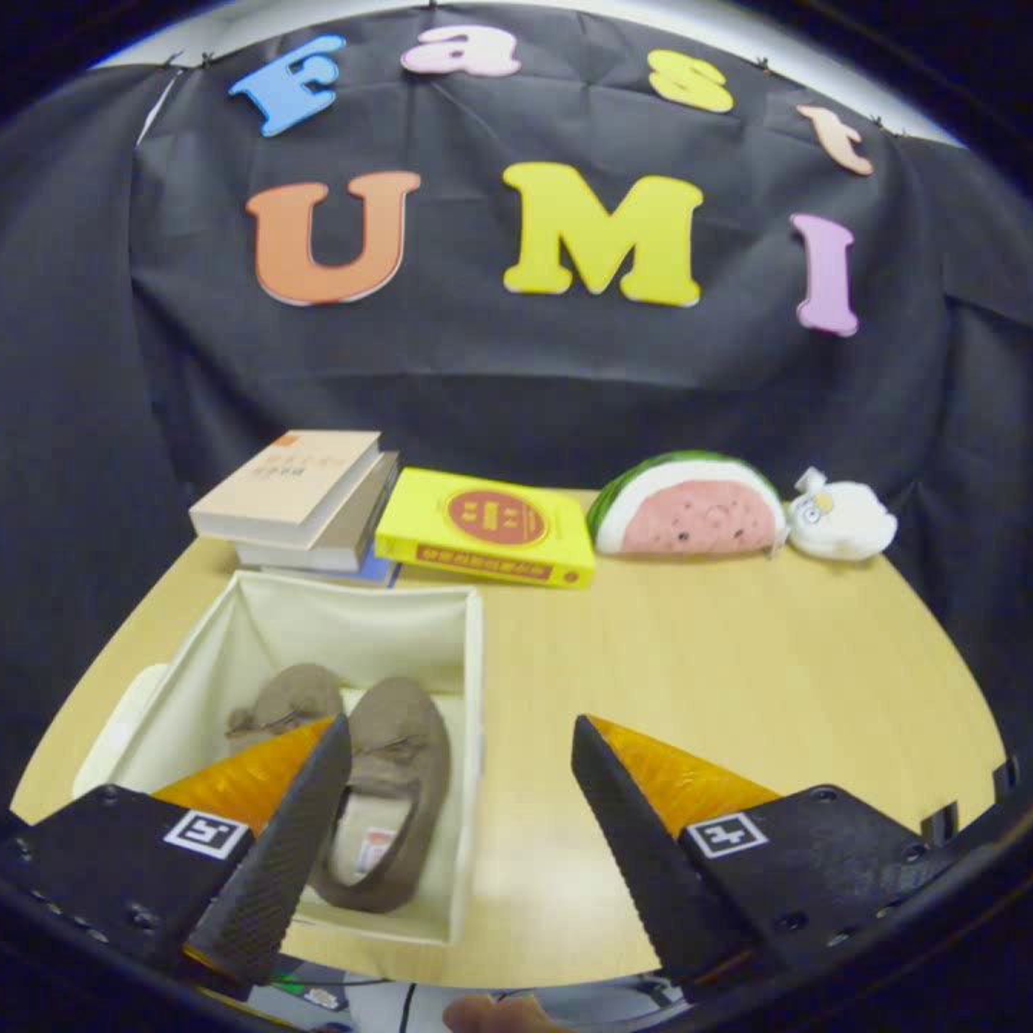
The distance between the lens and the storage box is 0.313 metres.
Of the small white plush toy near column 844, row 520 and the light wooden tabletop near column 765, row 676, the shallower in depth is the light wooden tabletop.
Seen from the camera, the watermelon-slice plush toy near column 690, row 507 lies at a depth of 0.550 metres.
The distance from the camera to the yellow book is 0.559 metres.
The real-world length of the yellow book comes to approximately 0.257 metres.
